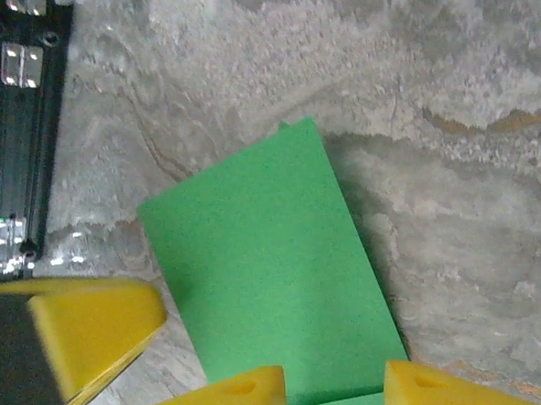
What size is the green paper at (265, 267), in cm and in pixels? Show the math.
Real size ≈ 9.6 cm
Opposite edges: (223, 160), (319, 402)
Apparent size = sqrt((319 - 223)^2 + (402 - 160)^2) = 260 px
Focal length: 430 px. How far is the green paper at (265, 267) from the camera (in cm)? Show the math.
Distance = focal length * real size / apparent size = 430 * 9.6 / 260 = 15.9 cm
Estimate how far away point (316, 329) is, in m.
0.154
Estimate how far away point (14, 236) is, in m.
0.411
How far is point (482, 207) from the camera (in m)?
0.121
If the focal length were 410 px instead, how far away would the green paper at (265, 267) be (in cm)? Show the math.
Distance = focal length * real size / apparent size = 410 * 9.6 / 260 = 15.1 cm
